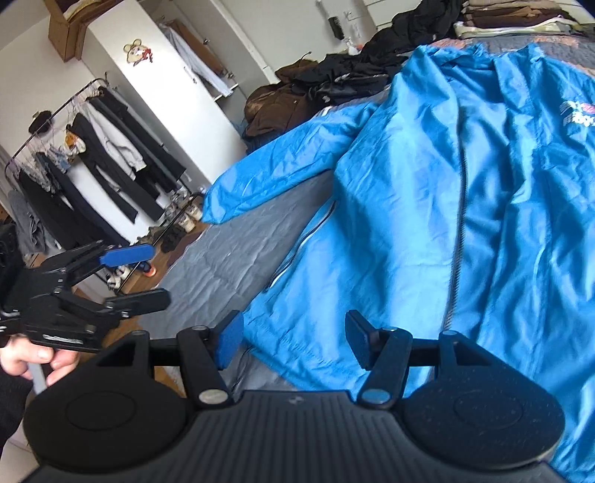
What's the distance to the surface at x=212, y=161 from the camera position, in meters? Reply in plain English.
The depth at the surface at x=212, y=161 is 1.85 metres.
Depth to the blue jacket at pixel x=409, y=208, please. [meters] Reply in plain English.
The blue jacket at pixel x=409, y=208 lies at roughly 0.28 metres from the camera.
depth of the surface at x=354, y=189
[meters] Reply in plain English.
The depth at the surface at x=354, y=189 is 0.33 metres.
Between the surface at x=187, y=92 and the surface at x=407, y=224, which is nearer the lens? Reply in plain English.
Comparing how far the surface at x=407, y=224 and the surface at x=187, y=92 are from the camera, the nearer is the surface at x=407, y=224.
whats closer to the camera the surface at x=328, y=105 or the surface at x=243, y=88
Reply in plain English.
Of the two, the surface at x=328, y=105 and the surface at x=243, y=88, the one nearest the camera is the surface at x=328, y=105.
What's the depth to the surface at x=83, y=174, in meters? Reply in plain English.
In this image, the depth of the surface at x=83, y=174 is roughly 1.58 metres.
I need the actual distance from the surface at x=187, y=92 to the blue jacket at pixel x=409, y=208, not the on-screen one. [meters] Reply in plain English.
The distance separating the surface at x=187, y=92 and the blue jacket at pixel x=409, y=208 is roughly 1.87 metres.
